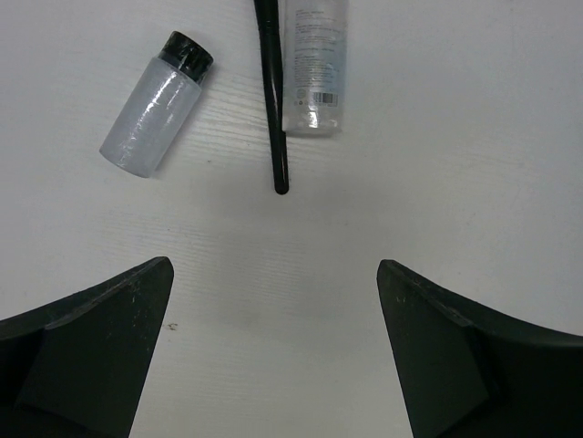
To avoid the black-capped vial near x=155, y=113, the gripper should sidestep right.
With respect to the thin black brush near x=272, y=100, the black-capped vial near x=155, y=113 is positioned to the left in the frame.
